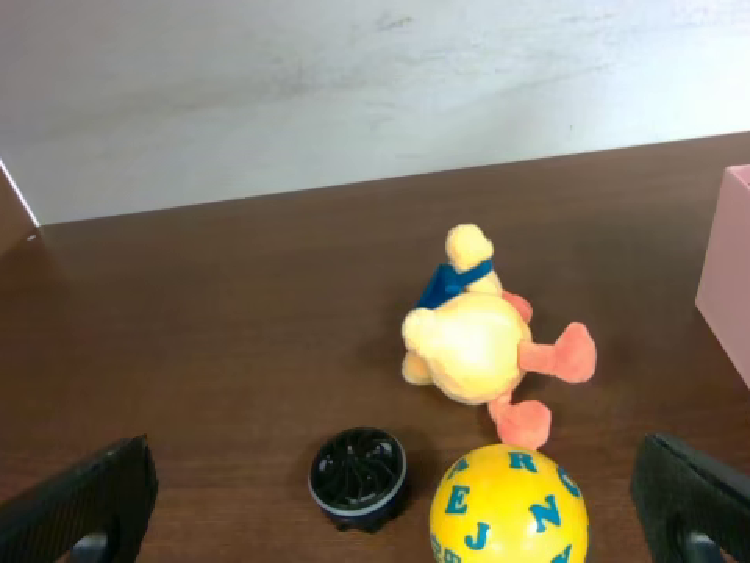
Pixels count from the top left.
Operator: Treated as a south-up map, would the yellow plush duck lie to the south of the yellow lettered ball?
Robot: yes
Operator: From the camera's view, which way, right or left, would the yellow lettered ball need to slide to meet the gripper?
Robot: left
